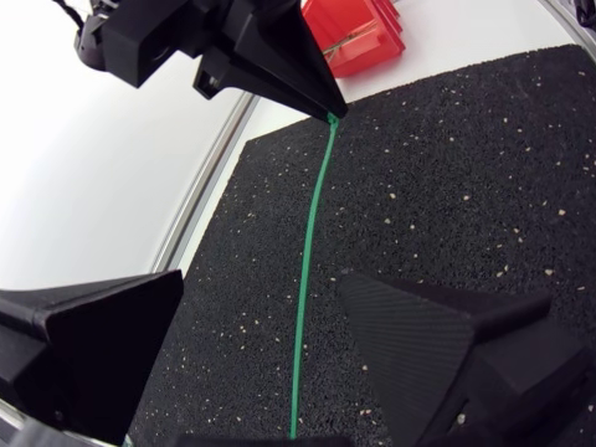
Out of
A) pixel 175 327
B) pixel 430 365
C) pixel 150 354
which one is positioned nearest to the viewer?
pixel 430 365

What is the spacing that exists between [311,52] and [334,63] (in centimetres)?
26.5

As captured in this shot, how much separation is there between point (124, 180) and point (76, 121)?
0.17m

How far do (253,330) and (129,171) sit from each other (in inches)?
16.36

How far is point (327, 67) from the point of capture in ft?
0.50

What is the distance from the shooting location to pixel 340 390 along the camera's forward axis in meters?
0.19

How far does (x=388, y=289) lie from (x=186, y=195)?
1.795 feet

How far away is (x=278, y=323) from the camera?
26.5 centimetres

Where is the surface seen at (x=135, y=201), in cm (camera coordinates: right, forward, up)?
(-32.2, 49.5, 4.0)

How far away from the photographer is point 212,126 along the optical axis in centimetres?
62.8

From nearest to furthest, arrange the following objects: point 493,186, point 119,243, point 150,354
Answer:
point 150,354 < point 493,186 < point 119,243

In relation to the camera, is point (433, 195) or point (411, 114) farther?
point (411, 114)

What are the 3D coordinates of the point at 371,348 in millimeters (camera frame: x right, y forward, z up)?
(24, 81, -40)

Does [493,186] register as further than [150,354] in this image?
Yes

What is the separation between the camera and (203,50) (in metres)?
0.14

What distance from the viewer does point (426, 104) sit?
0.27 m

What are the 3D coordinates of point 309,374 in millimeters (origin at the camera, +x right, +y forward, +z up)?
(13, 214, -127)

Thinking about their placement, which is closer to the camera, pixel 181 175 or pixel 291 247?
pixel 291 247

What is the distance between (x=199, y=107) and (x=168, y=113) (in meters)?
0.09

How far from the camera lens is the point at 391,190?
255mm

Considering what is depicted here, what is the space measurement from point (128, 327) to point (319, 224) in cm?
24.4

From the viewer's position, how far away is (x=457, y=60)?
0.27 meters

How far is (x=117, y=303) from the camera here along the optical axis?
63mm
